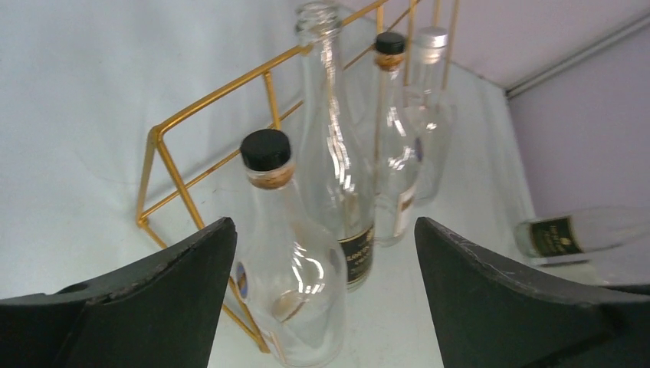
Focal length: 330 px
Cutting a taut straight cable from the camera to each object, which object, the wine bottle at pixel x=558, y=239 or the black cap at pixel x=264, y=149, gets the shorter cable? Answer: the black cap
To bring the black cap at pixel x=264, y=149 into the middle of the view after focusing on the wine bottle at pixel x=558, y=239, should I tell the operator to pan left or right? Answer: left
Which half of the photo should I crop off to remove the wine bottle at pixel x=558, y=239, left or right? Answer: right
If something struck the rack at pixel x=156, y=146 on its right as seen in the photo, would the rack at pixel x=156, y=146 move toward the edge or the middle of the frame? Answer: the edge
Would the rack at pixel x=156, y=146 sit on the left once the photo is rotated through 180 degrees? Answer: no
